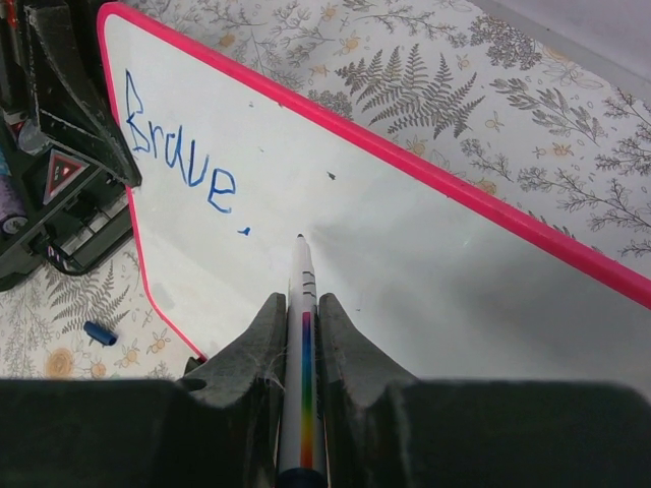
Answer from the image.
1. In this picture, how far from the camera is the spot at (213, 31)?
It's 22.0 in away.
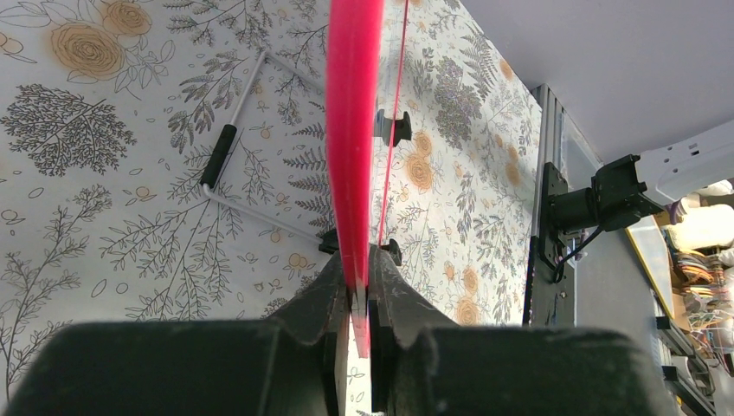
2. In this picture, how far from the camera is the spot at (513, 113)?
It's 25.2 in away.
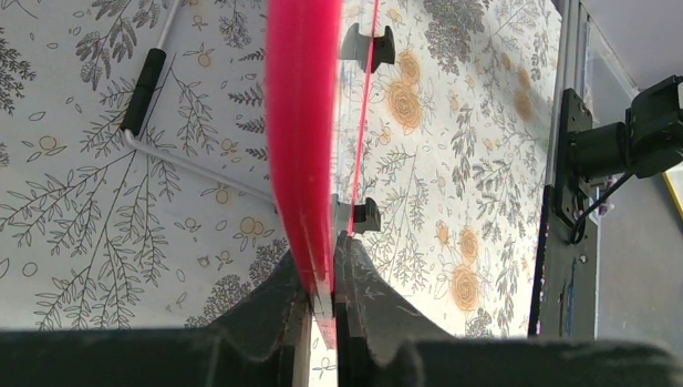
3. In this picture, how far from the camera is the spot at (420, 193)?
It's 16.3 in away.
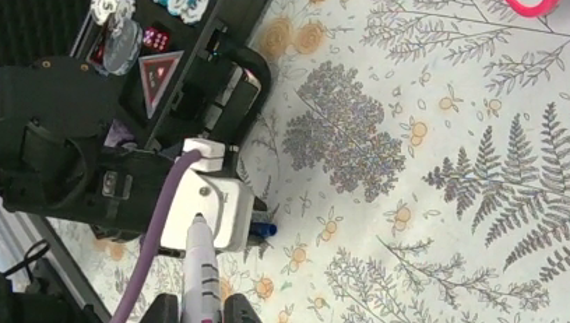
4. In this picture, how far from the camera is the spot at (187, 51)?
It's 21.6 in away.
